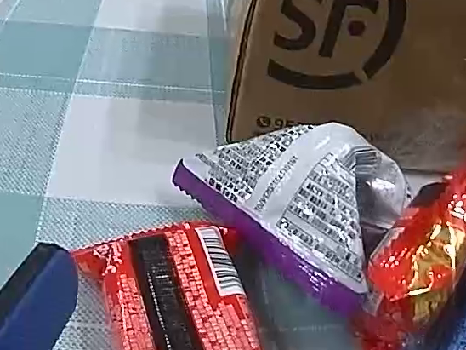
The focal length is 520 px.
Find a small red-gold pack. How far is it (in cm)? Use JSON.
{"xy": [425, 253], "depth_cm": 15.0}
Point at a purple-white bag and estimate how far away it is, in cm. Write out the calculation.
Pixel: (302, 206)
Endpoints: (257, 248), (351, 128)
Span in pixels = √((351 − 257)² + (248 − 128)²) = 152 px
True span ≈ 5.8 cm
Depth = focal length × true span / span in pixels = 520 × 5.8 / 152 = 19.8 cm
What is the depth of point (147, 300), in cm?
14.7
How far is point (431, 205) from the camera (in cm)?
16.2
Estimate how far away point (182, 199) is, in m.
0.226
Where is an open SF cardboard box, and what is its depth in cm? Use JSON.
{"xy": [429, 57], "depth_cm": 23.1}
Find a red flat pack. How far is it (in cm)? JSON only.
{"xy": [179, 321], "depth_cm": 14.5}
